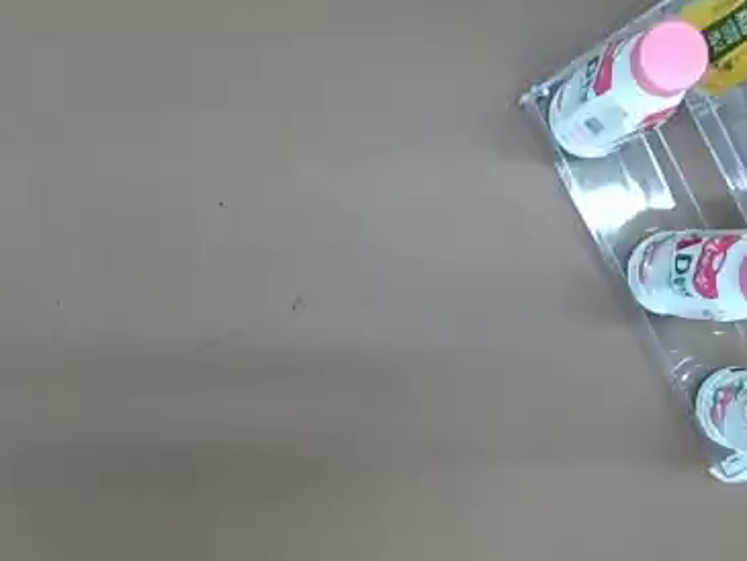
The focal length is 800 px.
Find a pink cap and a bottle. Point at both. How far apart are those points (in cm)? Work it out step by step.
Pink cap: pixel (670, 54), depth ≈ 43.7 cm
Bottle: pixel (721, 277), depth ≈ 48.0 cm
Difference across the image ≈ 13.0 cm
Depth difference = 48.0 - 43.7 = 4.3 cm
Straight-line distance = √(difference across the image² + depth difference²) = √(13.0² + 4.3²) = 13.7 cm
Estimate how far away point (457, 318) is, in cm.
64.3
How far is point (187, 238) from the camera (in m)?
0.636
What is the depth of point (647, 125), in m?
0.510
